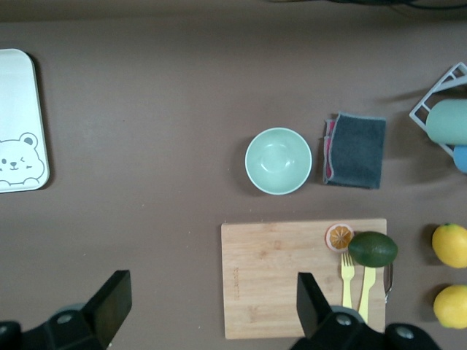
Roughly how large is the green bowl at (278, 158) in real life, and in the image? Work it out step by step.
Physical size ≈ 12.1 cm
Edges: (278, 127), (278, 194)
Size in pixels = 194 − 127 = 67 px
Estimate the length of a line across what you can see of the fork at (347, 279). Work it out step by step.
Physical size ≈ 11.3 cm
Edges: (347, 253), (347, 307)
Size in pixels = 307 − 253 = 54 px
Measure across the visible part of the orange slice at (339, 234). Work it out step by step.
Physical size ≈ 5.6 cm
Edges: (332, 249), (344, 224)
Size in pixels = √((344 − 332)² + (249 − 224)²) = 28 px
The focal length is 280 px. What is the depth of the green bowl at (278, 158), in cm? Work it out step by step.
Distance from the camera = focal length × physical size / size in pixels = 280 × 12.1 / 67 = 50.6 cm
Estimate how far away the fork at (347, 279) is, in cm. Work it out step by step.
Distance from the camera = focal length × physical size / size in pixels = 280 × 11.3 / 54 = 58.6 cm
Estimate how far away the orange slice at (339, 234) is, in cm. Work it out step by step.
Distance from the camera = focal length × physical size / size in pixels = 280 × 5.6 / 28 = 56.0 cm
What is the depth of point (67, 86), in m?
0.547
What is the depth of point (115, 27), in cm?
54.1
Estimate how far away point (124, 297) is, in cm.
14.2
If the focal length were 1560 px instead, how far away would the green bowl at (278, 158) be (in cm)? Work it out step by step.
Distance from the camera = focal length × physical size / size in pixels = 1560 × 12.1 / 67 = 281.7 cm
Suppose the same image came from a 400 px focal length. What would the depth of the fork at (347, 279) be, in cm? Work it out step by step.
Distance from the camera = focal length × physical size / size in pixels = 400 × 11.3 / 54 = 83.7 cm
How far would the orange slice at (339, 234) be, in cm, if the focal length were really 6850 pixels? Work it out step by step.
Distance from the camera = focal length × physical size / size in pixels = 6850 × 5.6 / 28 = 1370.0 cm
